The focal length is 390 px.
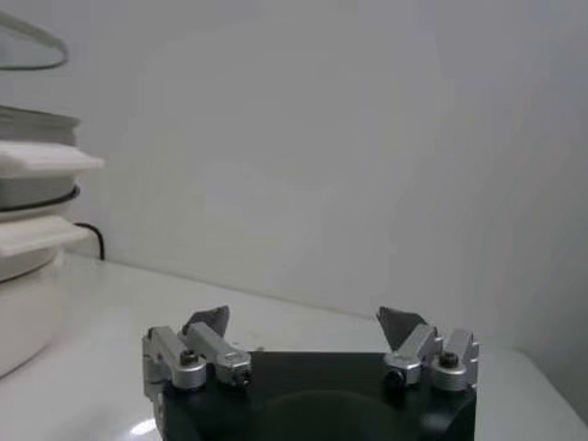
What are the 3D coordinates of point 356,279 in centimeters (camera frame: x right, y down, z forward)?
(8.9, 8.5, 56.4)

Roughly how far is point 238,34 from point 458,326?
1.659 ft

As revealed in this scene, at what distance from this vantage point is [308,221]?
562 millimetres

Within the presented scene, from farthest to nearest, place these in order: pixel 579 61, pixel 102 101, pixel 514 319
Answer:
pixel 102 101 → pixel 514 319 → pixel 579 61

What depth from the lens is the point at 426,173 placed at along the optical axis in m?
0.521

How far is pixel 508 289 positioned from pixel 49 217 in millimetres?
544

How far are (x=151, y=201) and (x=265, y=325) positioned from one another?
265mm

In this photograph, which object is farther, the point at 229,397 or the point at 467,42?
the point at 467,42

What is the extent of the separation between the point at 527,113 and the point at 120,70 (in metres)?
0.565

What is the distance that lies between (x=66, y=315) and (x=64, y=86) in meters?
0.370

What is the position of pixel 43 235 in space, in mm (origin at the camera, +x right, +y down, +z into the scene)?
(-194, 12, 298)

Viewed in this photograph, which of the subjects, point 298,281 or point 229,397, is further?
point 298,281

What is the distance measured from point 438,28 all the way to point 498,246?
0.289m

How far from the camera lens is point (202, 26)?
54.4 cm

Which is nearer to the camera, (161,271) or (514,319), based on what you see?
(514,319)

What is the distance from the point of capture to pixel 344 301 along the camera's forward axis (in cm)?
57.3

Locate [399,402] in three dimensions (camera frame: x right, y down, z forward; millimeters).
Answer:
(37, 64, 139)

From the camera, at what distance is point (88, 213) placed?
24.69 inches

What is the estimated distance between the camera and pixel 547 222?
0.506 meters

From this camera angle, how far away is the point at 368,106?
520mm

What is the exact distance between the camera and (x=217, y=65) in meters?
0.549

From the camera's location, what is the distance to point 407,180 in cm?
52.7

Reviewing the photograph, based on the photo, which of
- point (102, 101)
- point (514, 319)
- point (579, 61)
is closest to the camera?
point (579, 61)
